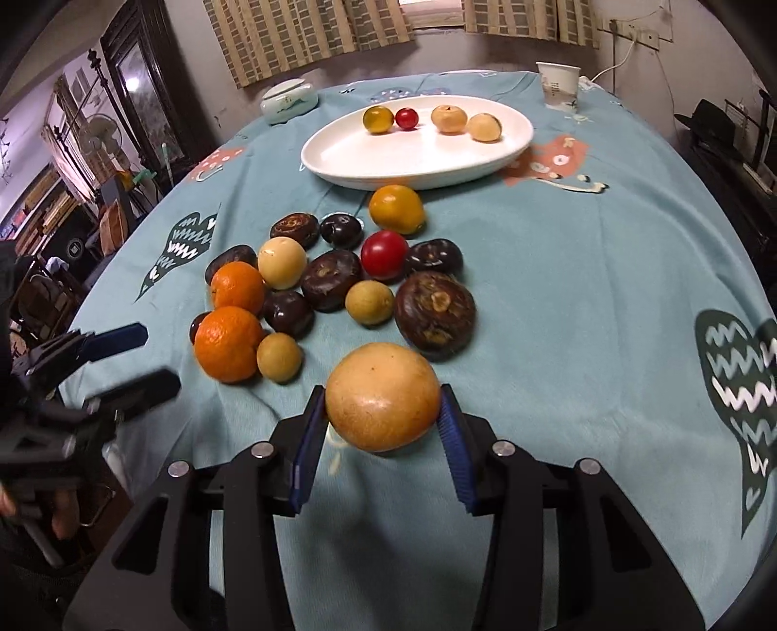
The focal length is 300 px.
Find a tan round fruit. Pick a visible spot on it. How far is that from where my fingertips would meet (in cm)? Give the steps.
Where the fingertips would meet: pixel (386, 399), depth ≈ 12.9 cm
Tan round fruit: pixel (384, 389), depth ≈ 10.0 cm
Ahead = object depth - fingertip depth = 10.0 - 12.9 = -2.9 cm
Right of the fingertips ≈ -0.1 cm
Down from the fingertips ≈ -1.2 cm
Straight-line distance = √(ahead² + right² + down²) = √((-2.9)² + (-0.1)² + (-1.2)²) = 3.1 cm
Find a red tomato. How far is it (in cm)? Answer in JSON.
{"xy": [384, 250], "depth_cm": 17.9}
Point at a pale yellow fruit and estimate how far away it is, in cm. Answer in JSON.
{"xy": [279, 356], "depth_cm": 15.4}
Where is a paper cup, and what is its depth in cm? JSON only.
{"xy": [557, 97], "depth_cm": 30.0}
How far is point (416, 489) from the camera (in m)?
0.114
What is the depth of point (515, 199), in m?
0.205
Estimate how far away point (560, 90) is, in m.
0.288
